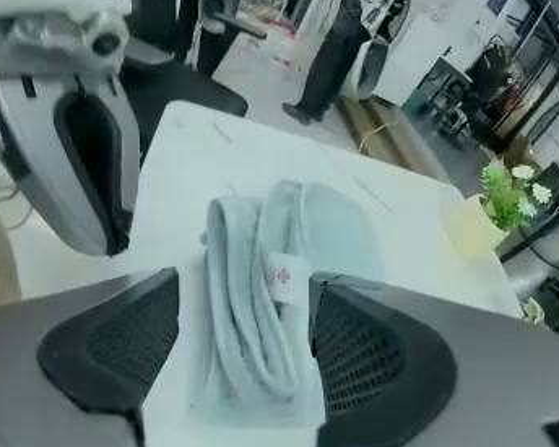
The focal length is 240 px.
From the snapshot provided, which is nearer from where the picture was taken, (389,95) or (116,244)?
(116,244)

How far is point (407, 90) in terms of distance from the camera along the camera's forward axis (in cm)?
243.2

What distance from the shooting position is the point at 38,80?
2.79 inches

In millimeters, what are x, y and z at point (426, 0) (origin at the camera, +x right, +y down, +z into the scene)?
(1583, -2042, 1635)

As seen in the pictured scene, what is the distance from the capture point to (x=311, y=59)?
2.158 meters

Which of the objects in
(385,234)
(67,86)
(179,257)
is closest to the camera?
(67,86)

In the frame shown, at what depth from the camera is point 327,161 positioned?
0.380m

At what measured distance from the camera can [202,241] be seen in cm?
22.0

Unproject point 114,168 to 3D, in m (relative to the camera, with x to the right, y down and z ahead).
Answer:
(-0.100, -0.029, 0.126)

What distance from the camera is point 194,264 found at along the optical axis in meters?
0.206

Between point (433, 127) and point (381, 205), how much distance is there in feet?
10.518

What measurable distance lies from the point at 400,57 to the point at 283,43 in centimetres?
128.8

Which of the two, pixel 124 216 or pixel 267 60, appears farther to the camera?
pixel 267 60

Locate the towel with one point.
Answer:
(267, 295)

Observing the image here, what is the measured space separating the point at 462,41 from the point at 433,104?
0.968 metres

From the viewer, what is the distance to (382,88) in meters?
2.434

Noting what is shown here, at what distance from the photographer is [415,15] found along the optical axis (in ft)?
5.796

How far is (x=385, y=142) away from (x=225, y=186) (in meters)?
2.346
